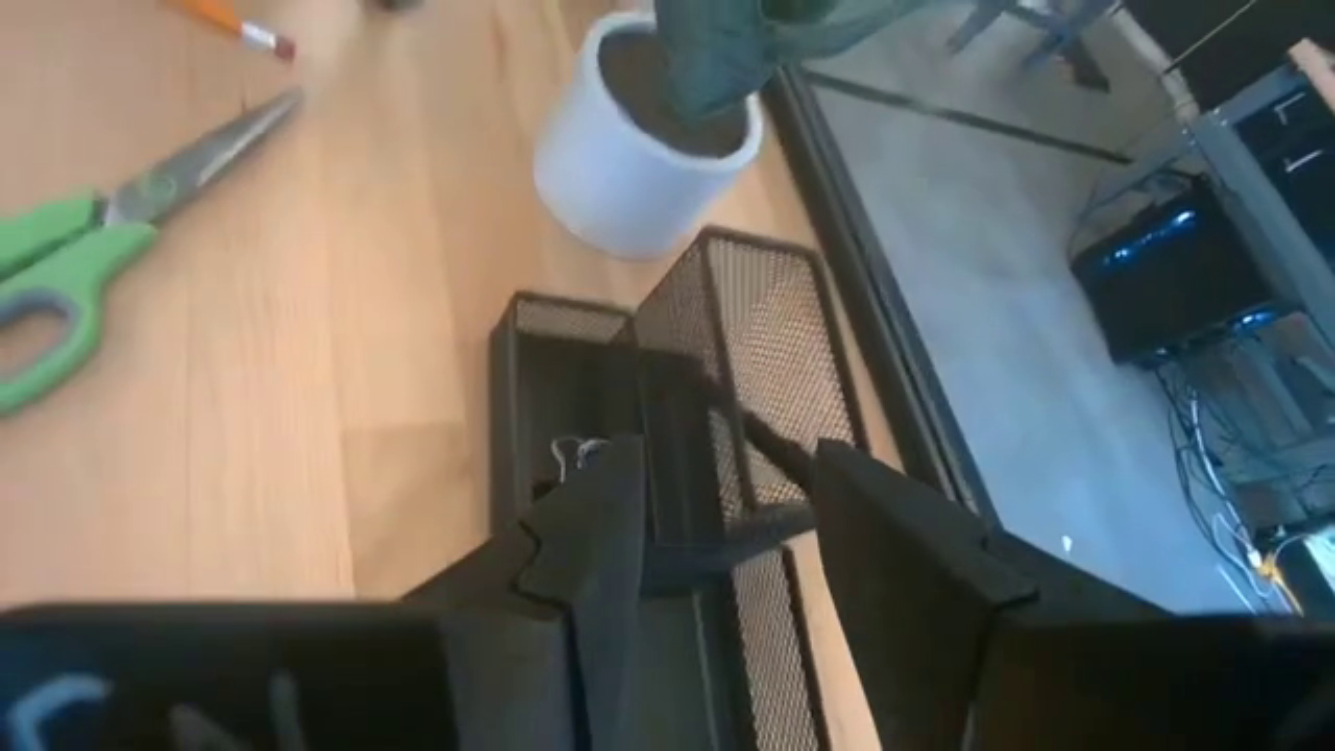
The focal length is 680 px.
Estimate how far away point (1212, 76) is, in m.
3.38
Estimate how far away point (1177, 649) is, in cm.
4.1
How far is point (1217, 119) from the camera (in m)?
2.46
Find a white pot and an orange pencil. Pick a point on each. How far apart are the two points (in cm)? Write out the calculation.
White pot: at (628, 190), depth ≈ 30.8 cm
Orange pencil: at (272, 42), depth ≈ 30.2 cm
Difference across the image ≈ 17.4 cm
Depth difference = 30.8 - 30.2 = 0.6 cm
Straight-line distance = √(difference across the image² + depth difference²) = √(17.4² + 0.6²) = 17.4 cm
